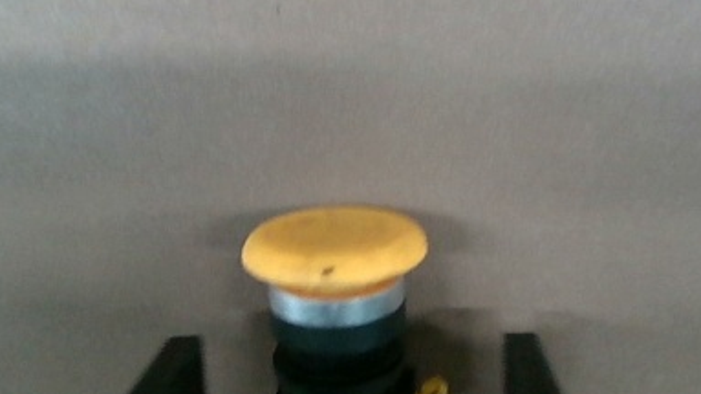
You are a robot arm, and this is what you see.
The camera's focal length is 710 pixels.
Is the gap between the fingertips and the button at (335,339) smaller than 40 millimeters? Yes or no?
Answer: yes
